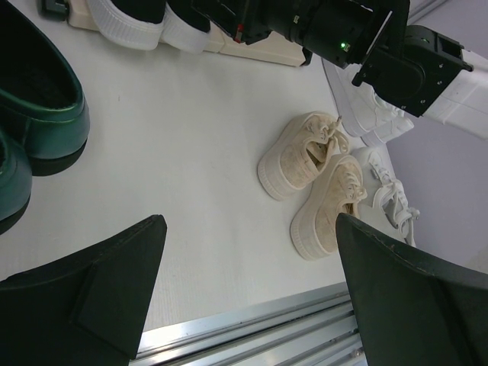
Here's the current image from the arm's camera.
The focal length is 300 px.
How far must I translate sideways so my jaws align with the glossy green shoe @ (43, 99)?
left by 199mm
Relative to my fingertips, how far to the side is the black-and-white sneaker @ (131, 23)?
left by 132mm
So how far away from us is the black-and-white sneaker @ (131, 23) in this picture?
325mm
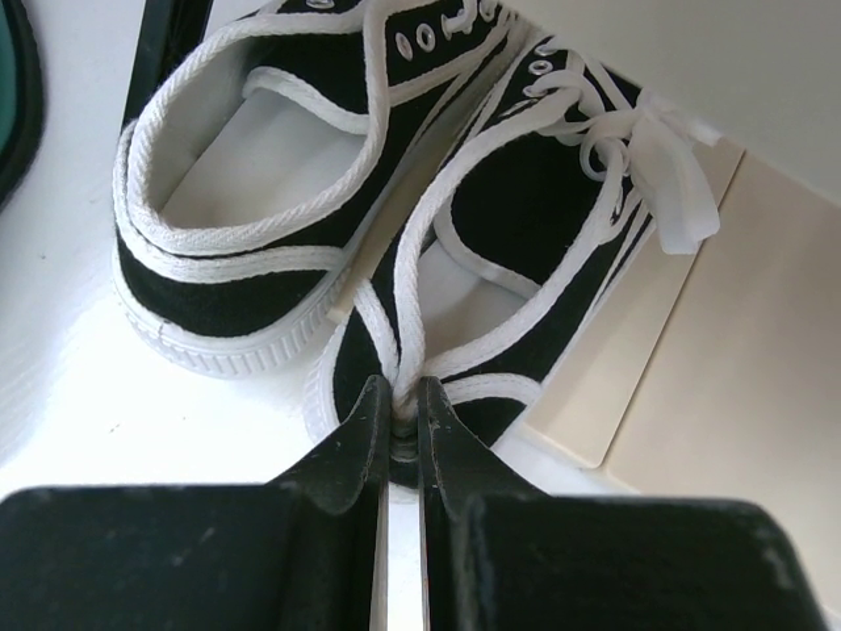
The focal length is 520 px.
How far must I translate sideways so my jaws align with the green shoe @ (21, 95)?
left by 178mm
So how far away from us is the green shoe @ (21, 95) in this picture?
233mm
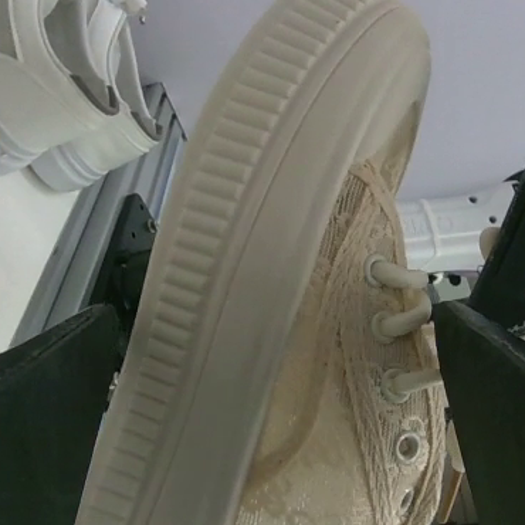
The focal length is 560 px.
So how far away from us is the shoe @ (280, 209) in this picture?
117mm
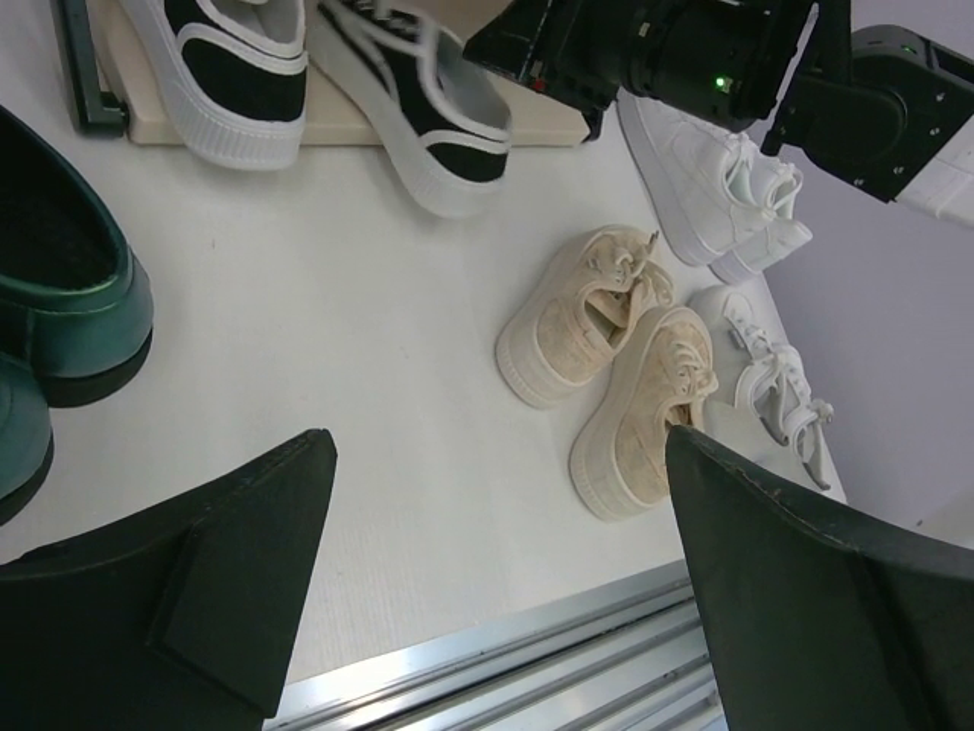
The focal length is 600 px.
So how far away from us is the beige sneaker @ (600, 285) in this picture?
486mm
